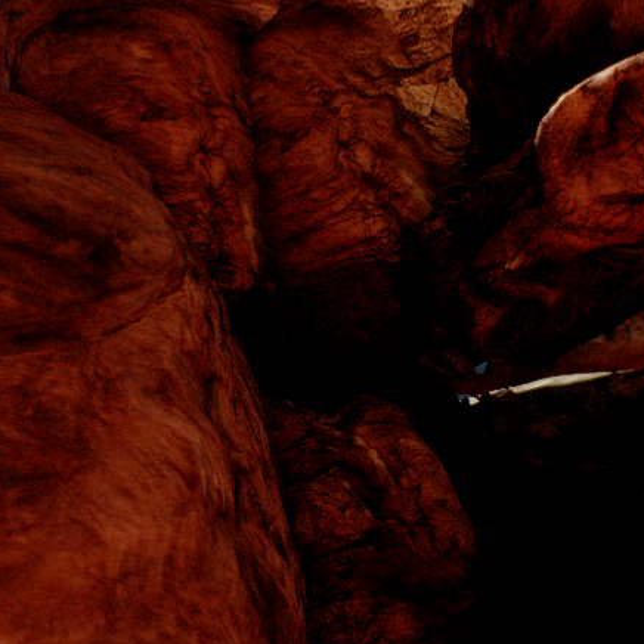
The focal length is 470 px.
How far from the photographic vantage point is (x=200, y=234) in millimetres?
15004

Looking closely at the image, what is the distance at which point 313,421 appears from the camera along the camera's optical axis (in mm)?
15123

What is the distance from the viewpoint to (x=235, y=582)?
795 centimetres

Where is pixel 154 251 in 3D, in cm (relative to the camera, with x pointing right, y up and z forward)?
(-381, 160, 1076)

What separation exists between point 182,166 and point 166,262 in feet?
16.9

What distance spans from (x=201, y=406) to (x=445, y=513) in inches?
307

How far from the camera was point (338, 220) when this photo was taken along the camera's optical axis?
52.6ft

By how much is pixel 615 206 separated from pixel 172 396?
31.4 feet

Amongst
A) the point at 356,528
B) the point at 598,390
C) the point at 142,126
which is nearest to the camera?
the point at 356,528

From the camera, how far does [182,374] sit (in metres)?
9.84

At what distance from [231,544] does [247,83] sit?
47.3 feet

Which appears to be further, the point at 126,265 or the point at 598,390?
the point at 598,390

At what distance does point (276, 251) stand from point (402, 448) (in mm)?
8115

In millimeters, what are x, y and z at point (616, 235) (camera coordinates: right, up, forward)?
(6187, 1820, 9771)

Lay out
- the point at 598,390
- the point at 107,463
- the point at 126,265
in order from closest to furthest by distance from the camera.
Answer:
the point at 107,463 < the point at 126,265 < the point at 598,390

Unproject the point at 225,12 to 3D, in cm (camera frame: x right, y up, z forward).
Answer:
(-335, 1074, 1611)

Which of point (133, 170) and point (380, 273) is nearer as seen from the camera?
point (133, 170)

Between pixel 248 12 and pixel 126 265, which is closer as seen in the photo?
pixel 126 265

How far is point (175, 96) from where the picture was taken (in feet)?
47.5

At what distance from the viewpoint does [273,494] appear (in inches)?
467

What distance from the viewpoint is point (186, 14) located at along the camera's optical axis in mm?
15132

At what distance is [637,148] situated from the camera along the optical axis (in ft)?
29.0

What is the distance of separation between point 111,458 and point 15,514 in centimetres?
147
